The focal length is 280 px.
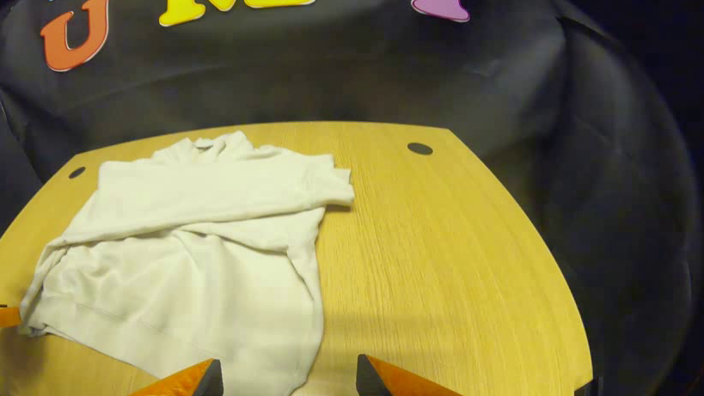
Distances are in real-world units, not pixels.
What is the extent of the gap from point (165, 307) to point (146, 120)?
647 millimetres

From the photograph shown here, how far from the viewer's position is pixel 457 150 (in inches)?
23.72

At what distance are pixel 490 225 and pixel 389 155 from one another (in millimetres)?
244

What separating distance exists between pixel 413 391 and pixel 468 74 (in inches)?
28.86

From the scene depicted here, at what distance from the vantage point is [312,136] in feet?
1.954

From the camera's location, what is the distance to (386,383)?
10.0 centimetres

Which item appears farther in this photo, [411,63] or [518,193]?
[518,193]

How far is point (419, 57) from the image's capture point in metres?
0.567

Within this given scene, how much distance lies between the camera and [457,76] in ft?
1.968

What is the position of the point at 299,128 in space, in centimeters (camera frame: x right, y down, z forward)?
(-11.4, -18.8, 62.4)

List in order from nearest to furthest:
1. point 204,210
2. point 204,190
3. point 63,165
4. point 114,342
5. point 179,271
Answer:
point 114,342 → point 179,271 → point 204,210 → point 204,190 → point 63,165

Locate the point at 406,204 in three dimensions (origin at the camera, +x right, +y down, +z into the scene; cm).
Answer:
(8.0, 0.9, 40.3)

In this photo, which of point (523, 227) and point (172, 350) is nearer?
point (172, 350)

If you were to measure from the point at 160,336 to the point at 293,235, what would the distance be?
19.0 cm

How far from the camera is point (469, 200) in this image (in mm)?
436

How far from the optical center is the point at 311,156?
1.553 ft

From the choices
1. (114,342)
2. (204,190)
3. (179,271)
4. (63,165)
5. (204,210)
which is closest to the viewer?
(114,342)

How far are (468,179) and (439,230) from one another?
0.192 m

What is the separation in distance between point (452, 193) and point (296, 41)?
476mm

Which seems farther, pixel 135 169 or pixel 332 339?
pixel 135 169

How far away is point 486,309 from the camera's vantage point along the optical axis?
260mm

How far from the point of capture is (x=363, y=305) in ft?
0.829

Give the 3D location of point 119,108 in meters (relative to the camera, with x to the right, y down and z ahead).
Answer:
(-0.605, -0.330, 0.533)
